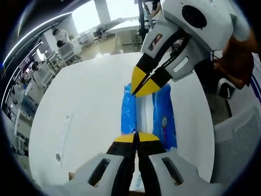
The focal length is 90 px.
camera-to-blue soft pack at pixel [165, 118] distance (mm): 126
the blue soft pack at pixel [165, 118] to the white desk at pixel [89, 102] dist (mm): 321
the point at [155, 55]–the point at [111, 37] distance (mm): 4264
